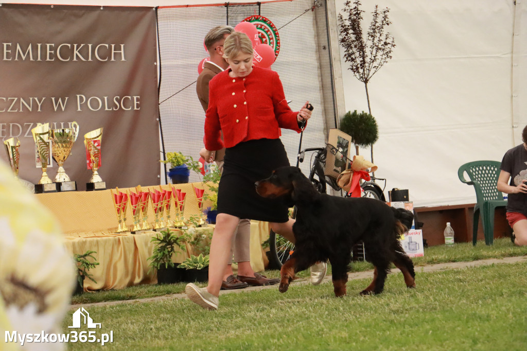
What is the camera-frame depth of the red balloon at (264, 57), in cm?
1240.6
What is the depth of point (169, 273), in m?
10.523
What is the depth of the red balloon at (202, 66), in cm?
1274.2
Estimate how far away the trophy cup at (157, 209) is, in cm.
1133.6
